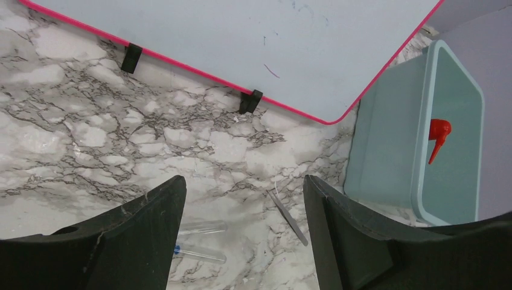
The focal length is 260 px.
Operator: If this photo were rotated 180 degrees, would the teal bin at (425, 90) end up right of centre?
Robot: No
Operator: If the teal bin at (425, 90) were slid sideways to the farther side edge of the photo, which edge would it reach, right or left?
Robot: Left
